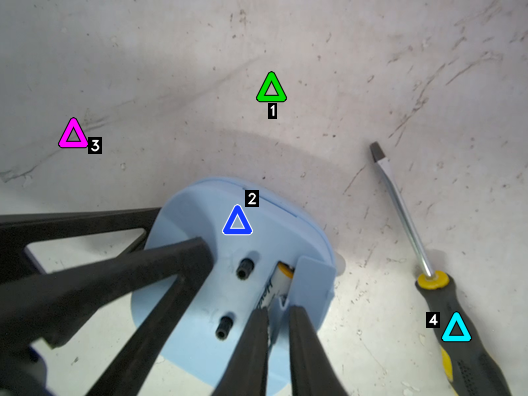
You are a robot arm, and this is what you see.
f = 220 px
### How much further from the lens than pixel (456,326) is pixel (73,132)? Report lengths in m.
0.04

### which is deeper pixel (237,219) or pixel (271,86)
pixel (271,86)

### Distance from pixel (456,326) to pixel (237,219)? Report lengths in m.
0.12

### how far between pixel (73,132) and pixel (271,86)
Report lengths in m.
0.13

